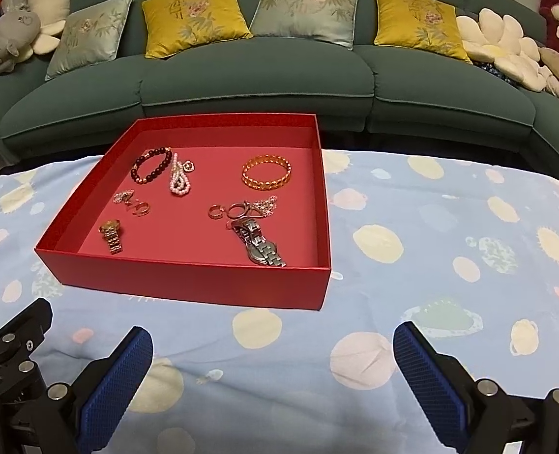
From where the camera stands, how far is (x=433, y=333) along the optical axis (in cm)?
19.7

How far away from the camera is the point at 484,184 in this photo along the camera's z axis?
33.8 centimetres

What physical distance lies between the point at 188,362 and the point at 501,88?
121.4 centimetres

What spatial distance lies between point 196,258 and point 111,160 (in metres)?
0.172

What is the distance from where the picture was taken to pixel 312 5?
0.935m

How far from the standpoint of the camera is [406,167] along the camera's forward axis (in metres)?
0.356

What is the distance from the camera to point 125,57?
3.220 ft

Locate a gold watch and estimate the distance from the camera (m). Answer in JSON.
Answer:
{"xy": [111, 237], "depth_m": 0.251}

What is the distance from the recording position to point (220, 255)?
255mm

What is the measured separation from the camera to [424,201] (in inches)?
12.12

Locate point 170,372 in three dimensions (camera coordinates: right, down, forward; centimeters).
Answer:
(-7.2, 9.6, 17.5)

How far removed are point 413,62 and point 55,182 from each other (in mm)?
1024

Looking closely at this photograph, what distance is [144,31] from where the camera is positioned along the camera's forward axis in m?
1.023

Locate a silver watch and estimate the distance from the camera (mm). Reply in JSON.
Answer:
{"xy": [263, 244], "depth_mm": 252}

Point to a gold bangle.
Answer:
[266,173]

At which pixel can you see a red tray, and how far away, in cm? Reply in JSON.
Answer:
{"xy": [191, 276], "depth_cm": 19.4}

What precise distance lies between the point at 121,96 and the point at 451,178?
90.0cm

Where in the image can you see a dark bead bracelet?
(152, 167)

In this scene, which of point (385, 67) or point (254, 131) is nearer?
point (254, 131)

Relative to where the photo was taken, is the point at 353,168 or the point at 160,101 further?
the point at 160,101

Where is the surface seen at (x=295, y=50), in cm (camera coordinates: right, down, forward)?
(5.6, -57.1, 85.9)

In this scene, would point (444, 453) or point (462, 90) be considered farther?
point (462, 90)

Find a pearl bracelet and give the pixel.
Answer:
(179,179)
